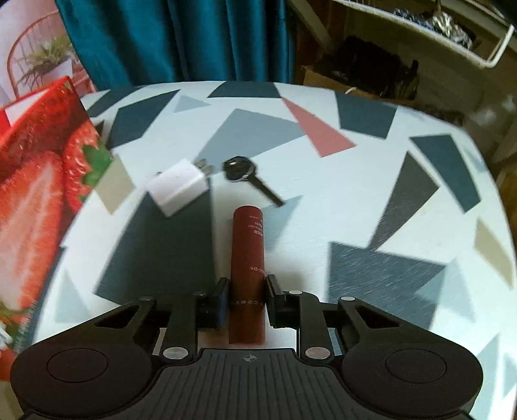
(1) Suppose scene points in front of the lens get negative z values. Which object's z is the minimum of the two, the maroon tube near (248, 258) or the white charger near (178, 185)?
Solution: the white charger
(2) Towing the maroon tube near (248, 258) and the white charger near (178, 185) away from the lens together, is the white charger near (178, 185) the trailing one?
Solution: no
